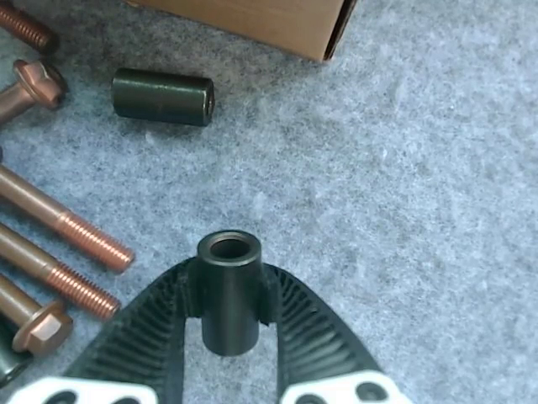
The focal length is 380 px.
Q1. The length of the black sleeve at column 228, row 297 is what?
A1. 3.8 cm

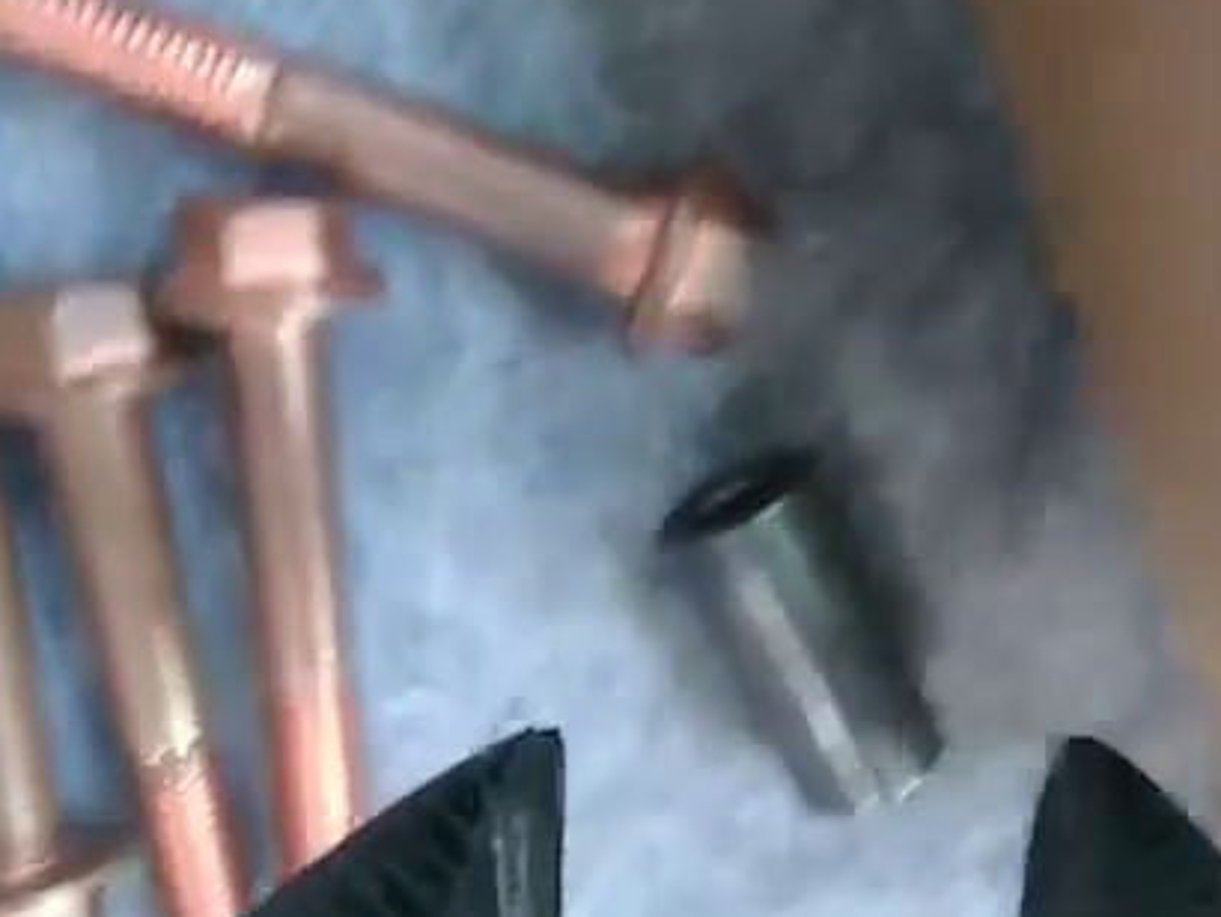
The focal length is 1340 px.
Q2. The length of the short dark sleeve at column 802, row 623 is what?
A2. 4.2 cm

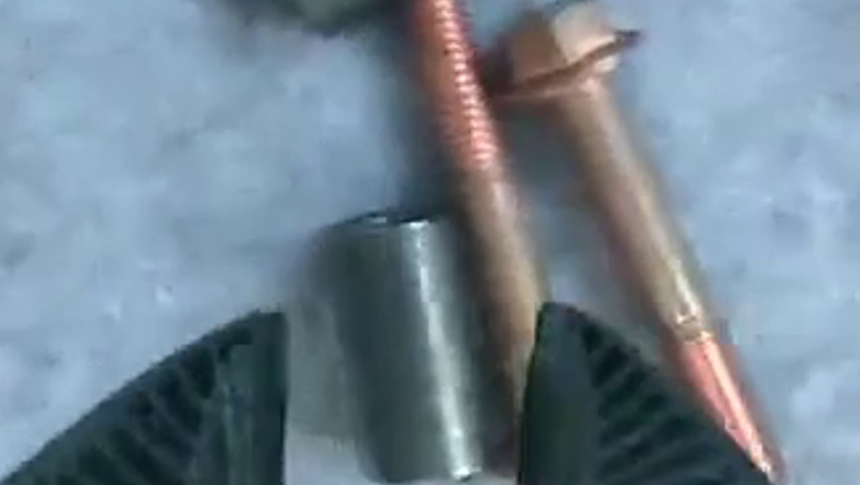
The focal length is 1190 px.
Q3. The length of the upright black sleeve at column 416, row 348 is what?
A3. 3.6 cm

